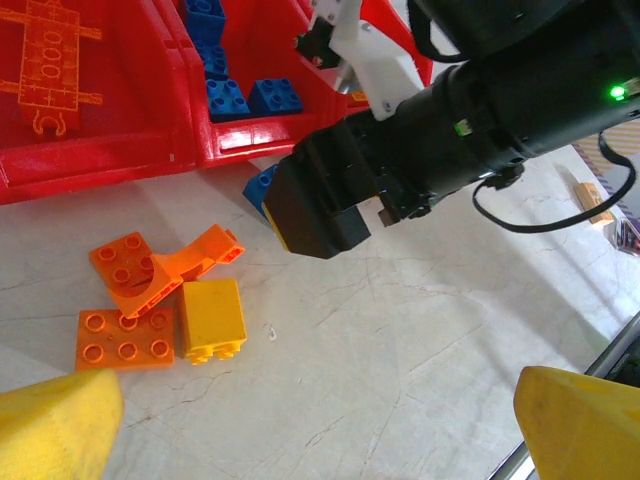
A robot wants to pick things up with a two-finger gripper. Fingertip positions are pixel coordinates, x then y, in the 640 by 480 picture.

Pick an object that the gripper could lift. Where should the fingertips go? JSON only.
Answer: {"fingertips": [[80, 296], [244, 303]]}

